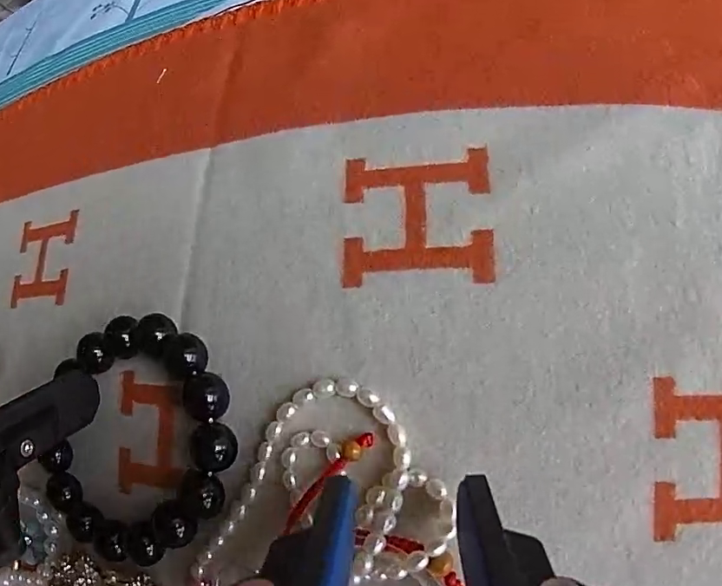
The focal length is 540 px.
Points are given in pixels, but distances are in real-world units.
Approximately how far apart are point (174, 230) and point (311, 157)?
0.058m

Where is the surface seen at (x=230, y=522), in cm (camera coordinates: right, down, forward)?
(-4.1, 6.9, 14.9)

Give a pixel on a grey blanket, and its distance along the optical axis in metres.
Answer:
(577,294), 0.136 metres

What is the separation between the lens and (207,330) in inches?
6.73

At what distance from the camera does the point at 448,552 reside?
12.7 cm

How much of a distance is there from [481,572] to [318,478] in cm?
7.2

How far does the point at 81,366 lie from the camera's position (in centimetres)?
17.5

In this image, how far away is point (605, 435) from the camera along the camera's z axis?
0.124 m

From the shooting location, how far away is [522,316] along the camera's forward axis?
0.458ft

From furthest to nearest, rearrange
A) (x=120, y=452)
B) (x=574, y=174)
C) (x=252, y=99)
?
(x=252, y=99)
(x=120, y=452)
(x=574, y=174)

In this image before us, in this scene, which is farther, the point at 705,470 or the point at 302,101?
the point at 302,101

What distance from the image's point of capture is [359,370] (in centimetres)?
15.0

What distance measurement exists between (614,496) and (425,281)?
79 mm

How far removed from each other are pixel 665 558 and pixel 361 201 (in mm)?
137

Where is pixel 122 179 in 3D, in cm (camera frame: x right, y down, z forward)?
(-10.1, -5.0, 20.7)

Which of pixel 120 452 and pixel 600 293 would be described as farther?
pixel 120 452

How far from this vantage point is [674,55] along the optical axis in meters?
0.146

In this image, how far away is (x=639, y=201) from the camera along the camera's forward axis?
137mm
